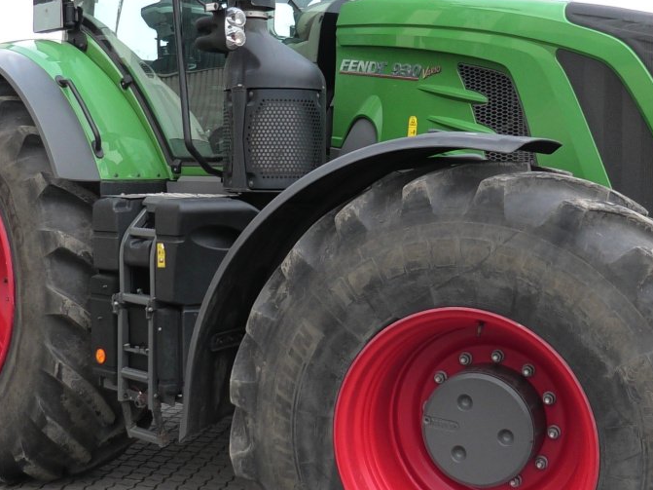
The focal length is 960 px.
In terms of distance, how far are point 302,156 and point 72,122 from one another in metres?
1.02

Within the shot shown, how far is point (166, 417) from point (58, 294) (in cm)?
147

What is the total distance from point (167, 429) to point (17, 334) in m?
1.13

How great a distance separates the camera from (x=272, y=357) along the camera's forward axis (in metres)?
2.61

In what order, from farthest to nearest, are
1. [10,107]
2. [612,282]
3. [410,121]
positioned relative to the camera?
[10,107] > [410,121] > [612,282]

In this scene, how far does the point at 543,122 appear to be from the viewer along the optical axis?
2.85 m

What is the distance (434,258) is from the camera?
2390 mm

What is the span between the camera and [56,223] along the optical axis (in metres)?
3.60

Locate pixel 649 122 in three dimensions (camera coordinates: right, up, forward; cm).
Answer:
(93, 35, 274)

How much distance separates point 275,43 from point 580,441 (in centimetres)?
165

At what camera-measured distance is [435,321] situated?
8.04ft

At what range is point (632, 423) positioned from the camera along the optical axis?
2.16m

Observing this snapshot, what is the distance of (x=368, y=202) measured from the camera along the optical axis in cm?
255

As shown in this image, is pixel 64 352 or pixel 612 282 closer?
pixel 612 282

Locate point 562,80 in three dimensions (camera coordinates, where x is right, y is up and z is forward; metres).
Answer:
(0.70, 0.49, 2.82)

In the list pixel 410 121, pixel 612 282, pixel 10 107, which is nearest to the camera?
pixel 612 282

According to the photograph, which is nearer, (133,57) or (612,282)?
(612,282)

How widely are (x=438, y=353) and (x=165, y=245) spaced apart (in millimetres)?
1045

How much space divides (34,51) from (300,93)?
1469mm

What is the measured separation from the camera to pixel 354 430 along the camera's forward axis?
2566mm

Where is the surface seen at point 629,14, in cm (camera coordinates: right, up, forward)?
(90, 68, 280)

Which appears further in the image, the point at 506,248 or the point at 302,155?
the point at 302,155

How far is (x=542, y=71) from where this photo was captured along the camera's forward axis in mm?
2843
